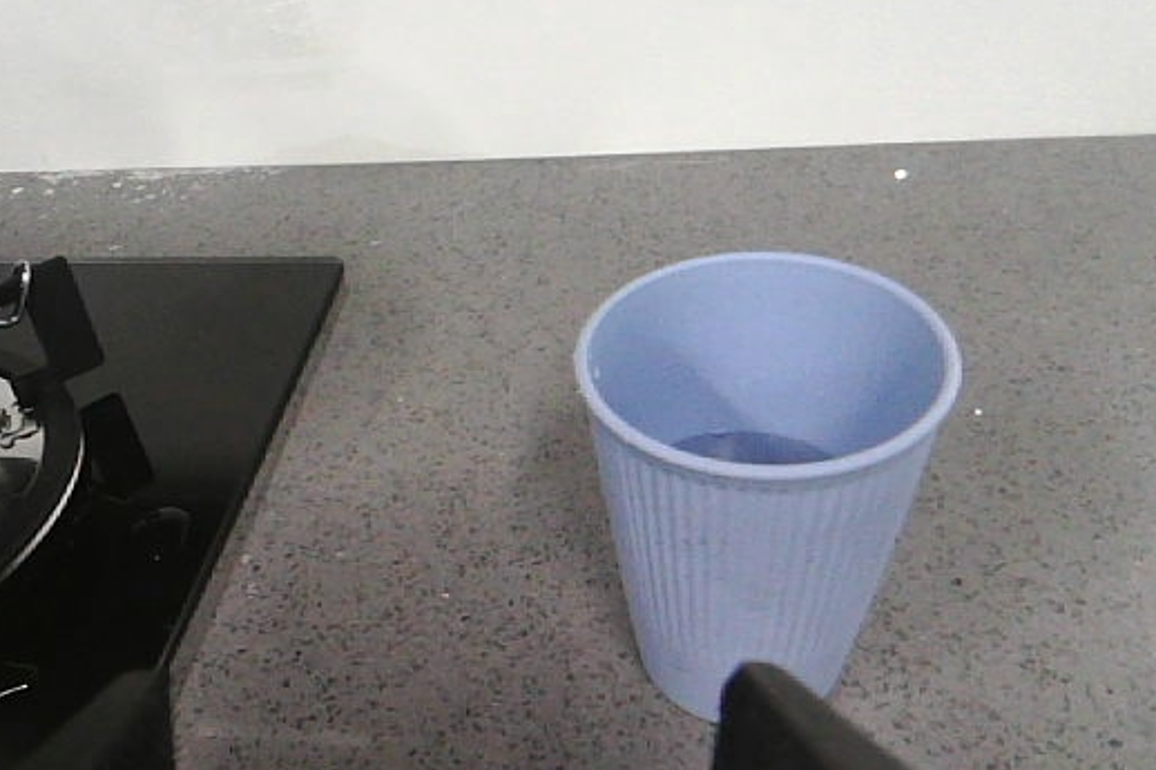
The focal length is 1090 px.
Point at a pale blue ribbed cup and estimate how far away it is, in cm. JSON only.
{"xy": [768, 393], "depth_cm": 28.8}
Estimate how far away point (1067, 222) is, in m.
0.445
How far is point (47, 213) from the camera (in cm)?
55.5
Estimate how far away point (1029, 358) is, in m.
0.390
